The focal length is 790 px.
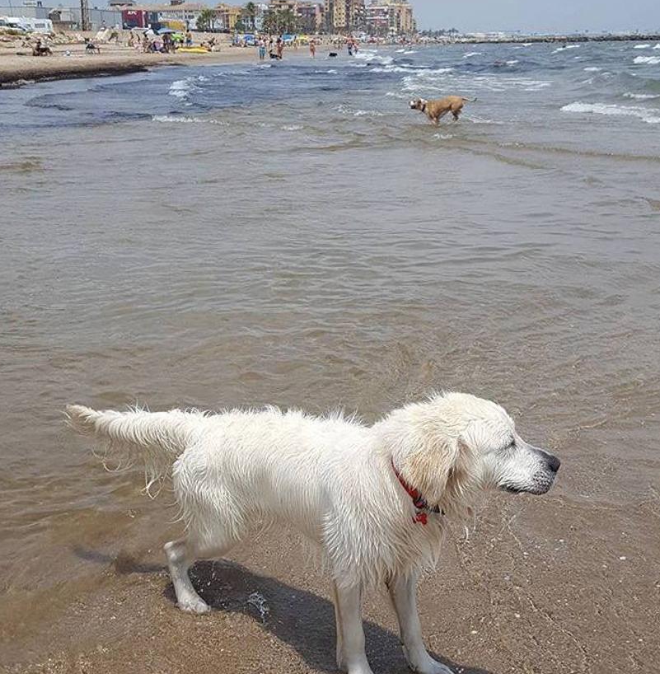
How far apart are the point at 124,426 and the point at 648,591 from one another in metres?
2.85

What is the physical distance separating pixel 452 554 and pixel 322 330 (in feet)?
11.3

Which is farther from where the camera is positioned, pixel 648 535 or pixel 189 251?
pixel 189 251

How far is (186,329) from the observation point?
7505 mm

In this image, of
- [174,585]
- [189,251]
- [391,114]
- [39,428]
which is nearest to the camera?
[174,585]

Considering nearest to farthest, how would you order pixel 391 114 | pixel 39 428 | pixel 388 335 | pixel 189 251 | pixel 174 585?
pixel 174 585 → pixel 39 428 → pixel 388 335 → pixel 189 251 → pixel 391 114

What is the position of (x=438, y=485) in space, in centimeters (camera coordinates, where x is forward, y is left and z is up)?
(321, -44, -61)

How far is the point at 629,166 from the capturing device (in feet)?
52.9

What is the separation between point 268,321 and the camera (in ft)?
25.2

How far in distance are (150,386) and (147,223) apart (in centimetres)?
576

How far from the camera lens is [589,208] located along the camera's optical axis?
1234 centimetres

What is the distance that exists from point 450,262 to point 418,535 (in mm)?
6417

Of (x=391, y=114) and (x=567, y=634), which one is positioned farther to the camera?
(x=391, y=114)

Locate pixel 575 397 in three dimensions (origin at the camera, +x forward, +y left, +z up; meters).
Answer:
(6.07, -1.90, -0.47)

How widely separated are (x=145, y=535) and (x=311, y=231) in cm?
691

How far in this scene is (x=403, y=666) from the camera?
3697 millimetres

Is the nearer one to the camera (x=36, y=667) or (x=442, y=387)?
(x=36, y=667)

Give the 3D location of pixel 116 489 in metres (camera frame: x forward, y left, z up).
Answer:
(5.05, 1.37, -0.98)

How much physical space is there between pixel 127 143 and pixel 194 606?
59.7ft

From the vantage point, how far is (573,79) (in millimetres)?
42901

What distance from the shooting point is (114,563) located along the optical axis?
4.39 m

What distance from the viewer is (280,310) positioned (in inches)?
315

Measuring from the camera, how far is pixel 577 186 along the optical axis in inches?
552
